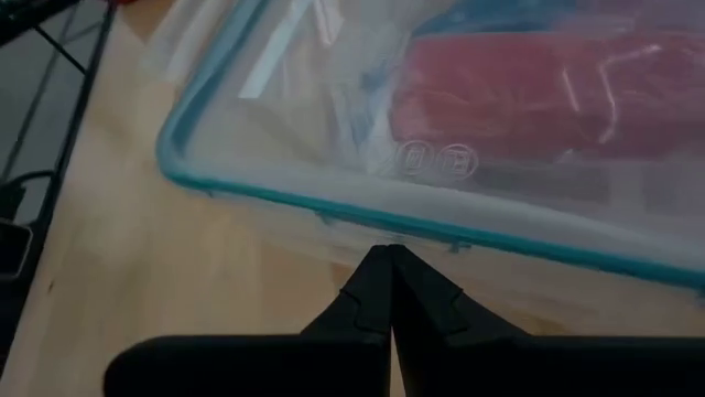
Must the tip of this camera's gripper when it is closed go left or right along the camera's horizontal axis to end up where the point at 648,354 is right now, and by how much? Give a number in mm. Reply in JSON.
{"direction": "right", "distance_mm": 18}

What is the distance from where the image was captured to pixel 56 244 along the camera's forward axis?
10.42 inches

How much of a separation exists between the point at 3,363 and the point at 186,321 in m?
0.143

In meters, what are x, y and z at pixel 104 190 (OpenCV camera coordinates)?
(-0.194, -0.008, 0.273)

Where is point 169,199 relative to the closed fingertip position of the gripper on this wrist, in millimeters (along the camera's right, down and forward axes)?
(-138, -19, 134)

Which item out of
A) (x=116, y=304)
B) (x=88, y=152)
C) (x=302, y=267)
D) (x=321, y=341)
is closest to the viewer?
(x=321, y=341)

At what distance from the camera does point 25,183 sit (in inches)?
12.32

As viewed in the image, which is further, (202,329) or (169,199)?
(169,199)

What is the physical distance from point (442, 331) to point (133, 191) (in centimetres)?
26.9

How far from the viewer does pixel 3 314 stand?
0.817 feet

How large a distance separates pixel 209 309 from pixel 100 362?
7.5cm

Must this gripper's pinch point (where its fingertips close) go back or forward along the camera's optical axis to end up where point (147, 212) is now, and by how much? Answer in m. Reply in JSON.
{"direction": "forward", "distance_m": 0.136}

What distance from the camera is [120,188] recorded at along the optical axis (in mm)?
267

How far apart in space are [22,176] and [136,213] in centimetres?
16.4

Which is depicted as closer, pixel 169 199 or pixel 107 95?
pixel 169 199

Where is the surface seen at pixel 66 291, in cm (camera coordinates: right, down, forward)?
(-19.5, 6.2, 23.9)

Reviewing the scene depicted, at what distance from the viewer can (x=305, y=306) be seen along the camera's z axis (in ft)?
0.580

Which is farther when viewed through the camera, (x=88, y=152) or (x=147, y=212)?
(x=88, y=152)

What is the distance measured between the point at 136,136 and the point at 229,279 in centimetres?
17.0

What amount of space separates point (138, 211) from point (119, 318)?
0.073 m

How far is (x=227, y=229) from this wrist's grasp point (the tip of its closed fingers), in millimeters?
136

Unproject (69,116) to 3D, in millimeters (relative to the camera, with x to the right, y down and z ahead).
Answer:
(-274, -81, 340)

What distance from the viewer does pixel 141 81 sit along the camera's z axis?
32.1cm

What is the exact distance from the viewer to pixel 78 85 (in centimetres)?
36.0

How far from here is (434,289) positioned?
2.97 inches

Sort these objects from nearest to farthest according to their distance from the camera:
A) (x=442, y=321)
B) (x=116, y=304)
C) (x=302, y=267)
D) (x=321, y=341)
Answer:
(x=321, y=341), (x=442, y=321), (x=302, y=267), (x=116, y=304)

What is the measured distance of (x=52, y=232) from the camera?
272 mm
